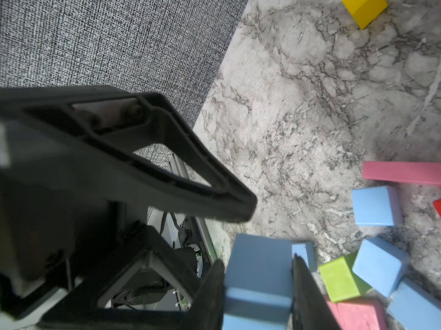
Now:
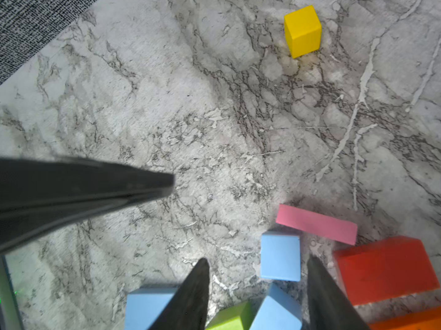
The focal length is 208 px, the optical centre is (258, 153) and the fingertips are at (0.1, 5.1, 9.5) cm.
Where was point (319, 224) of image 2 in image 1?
[407, 171]
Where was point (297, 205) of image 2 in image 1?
[386, 161]
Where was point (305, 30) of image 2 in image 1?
out of view
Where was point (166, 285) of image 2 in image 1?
[292, 241]
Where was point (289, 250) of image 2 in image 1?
[379, 199]
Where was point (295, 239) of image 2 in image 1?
[383, 188]
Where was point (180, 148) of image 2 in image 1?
[284, 141]
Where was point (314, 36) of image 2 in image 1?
out of view
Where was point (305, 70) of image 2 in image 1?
[377, 33]
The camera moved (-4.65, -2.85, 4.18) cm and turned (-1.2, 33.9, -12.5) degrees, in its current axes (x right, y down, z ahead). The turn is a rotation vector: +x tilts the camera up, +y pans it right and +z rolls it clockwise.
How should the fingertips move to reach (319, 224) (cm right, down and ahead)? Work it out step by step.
Same point in image 1: (407, 171)
Lens distortion: small
With the camera's turn undone = (407, 171) rotated by (1.2, -33.9, 12.5) degrees = (260, 178)
Parallax in x = 260 - 319 = -59 px
Pixels from centre = 260 - 258 = 2 px
Depth = (focal length * move right - pixels from centre * move ahead) / parallax = (208 * (-4.65) - 2 * 4.18) / (-59) = (-967.2 - 8.36) / (-59) = -975.56 / (-59) = 16.5 cm
Right of the camera: about 4.9 cm
Down from the camera: about 5.3 cm
Offset = (right, down, depth) - fingertips = (4.9, 5.3, 16.5) - (0.1, 5.1, 9.5) = (4.8, 0.2, 7.0) cm
Between the fingers? no
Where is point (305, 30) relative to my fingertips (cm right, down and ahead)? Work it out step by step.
Same point in image 1: out of view, so can't triangulate
Depth by eye: about 21.0 cm
Right of the camera: about 4.8 cm
Down from the camera: about -11.6 cm
Offset = (right, down, depth) - fingertips = (4.8, -11.6, 21.0) - (0.1, 5.1, 9.5) = (4.7, -16.7, 11.5) cm
Between the fingers? no
